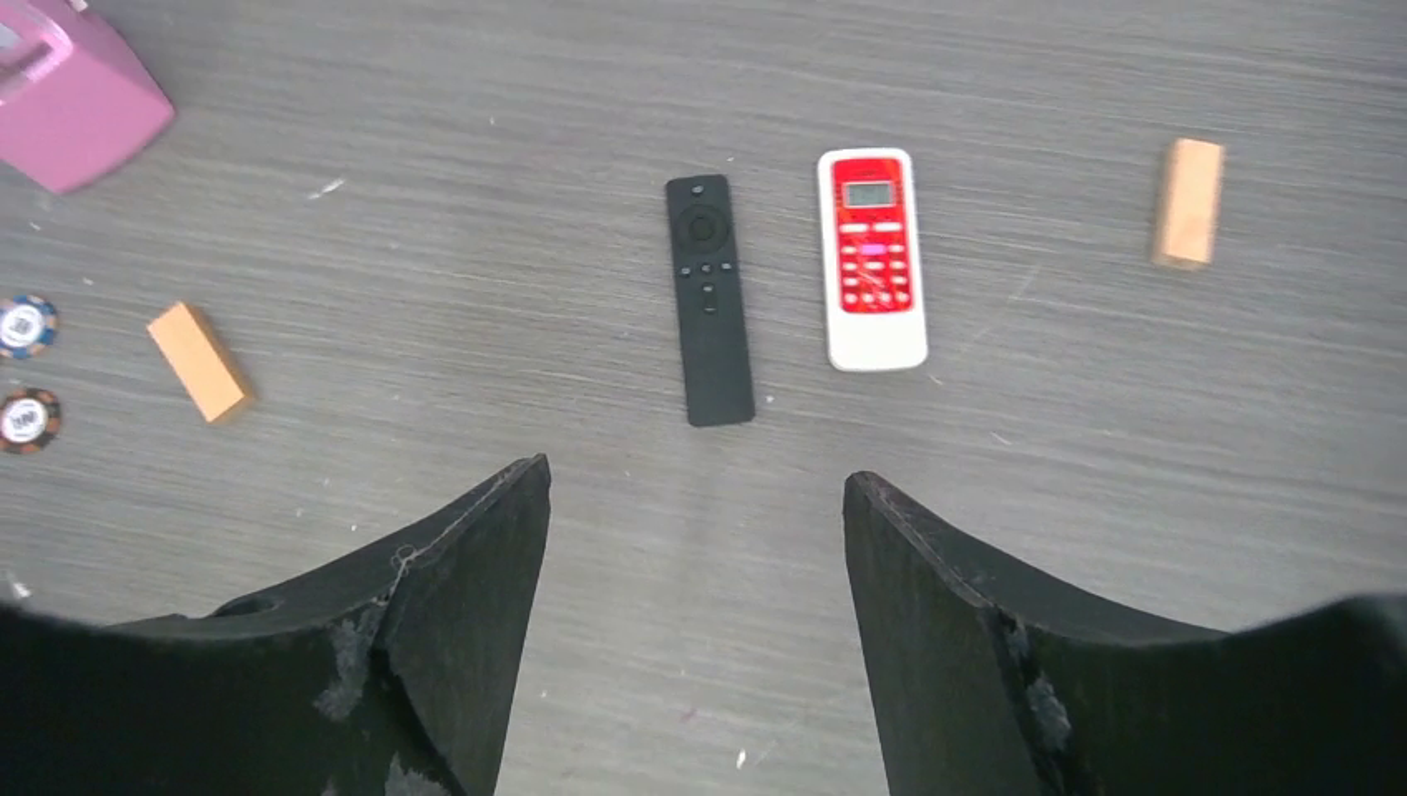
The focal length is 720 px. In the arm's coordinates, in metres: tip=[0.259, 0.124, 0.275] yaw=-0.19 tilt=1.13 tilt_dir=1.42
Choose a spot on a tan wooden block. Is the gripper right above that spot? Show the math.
Tan wooden block: pixel (198, 355)
Spot straight below the gripper: (738, 543)
Gap right in the image ≈ -0.318 m
Gap up in the image ≈ 0.108 m
Image right, in the arm's axes = (cos(yaw), sin(yaw)) = (cos(-0.19), sin(-0.19)) = (0.982, -0.189)
Image up, in the arm's axes = (-sin(yaw), cos(yaw)) = (0.189, 0.982)
Move = gap right × image right + gap up × image up = -0.318 × (0.982, -0.189) + 0.108 × (0.189, 0.982) = (-0.292, 0.166) m
New position = tip + move = (0.259, 0.124) + (-0.292, 0.166) = (-0.033, 0.290) m
Distance to move = √((-0.292)² + 0.166²) = 0.336 m
Lined up (within 0.02 m)? 0.336 ≥ 0.02, so no
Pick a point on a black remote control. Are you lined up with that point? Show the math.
Black remote control: pixel (720, 405)
Spot straight below the gripper: (738, 543)
Gap right in the image ≈ -0.010 m
Gap up in the image ≈ 0.077 m
Image right, in the arm's axes = (cos(yaw), sin(yaw)) = (cos(-0.19), sin(-0.19)) = (0.982, -0.189)
Image up, in the arm's axes = (-sin(yaw), cos(yaw)) = (0.189, 0.982)
Move = gap right × image right + gap up × image up = -0.010 × (0.982, -0.189) + 0.077 × (0.189, 0.982) = (0.005, 0.078) m
New position = tip + move = (0.259, 0.124) + (0.005, 0.078) = (0.264, 0.202) m
Distance to move = √(0.005² + 0.078²) = 0.078 m
Lined up (within 0.02 m)? 0.078 ≥ 0.02, so no
